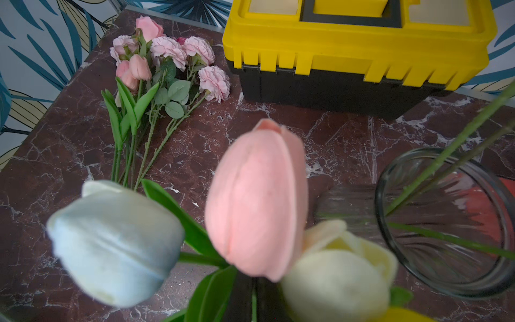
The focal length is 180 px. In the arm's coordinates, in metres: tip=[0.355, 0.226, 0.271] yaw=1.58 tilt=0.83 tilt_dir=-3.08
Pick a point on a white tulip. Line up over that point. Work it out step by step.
White tulip: pixel (117, 236)
Going straight down, the gripper lands at: (261, 242)
Error right in the image ≈ -0.042 m
Error up in the image ≈ 0.011 m
Image right, in the arm's axes = (cos(yaw), sin(yaw)) = (cos(1.58), sin(1.58)) = (-0.009, 1.000)
Image up, in the arm's axes = (-sin(yaw), cos(yaw)) = (-1.000, -0.009)
Move = error right · image right + error up · image up = -0.042 · (-0.009, 1.000) + 0.011 · (-1.000, -0.009) = (-0.011, -0.042) m
Goal = tip + move = (0.355, 0.226) + (-0.011, -0.042) = (0.344, 0.184) m
Distance to move = √((-0.011)² + (-0.042)²) = 0.043 m
Already lined up (within 0.02 m)? 0.043 ≥ 0.02, so no
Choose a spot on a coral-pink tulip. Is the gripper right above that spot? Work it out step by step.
Coral-pink tulip: pixel (138, 64)
Going straight down, the gripper lands at: (261, 242)
Error right in the image ≈ -0.234 m
Error up in the image ≈ 0.297 m
Image right, in the arm's axes = (cos(yaw), sin(yaw)) = (cos(1.58), sin(1.58)) = (-0.009, 1.000)
Image up, in the arm's axes = (-sin(yaw), cos(yaw)) = (-1.000, -0.009)
Move = error right · image right + error up · image up = -0.234 · (-0.009, 1.000) + 0.297 · (-1.000, -0.009) = (-0.295, -0.237) m
Goal = tip + move = (0.355, 0.226) + (-0.295, -0.237) = (0.060, -0.011) m
Distance to move = √((-0.295)² + (-0.237)²) = 0.378 m
Lined up (within 0.02 m)? 0.378 ≥ 0.02, so no
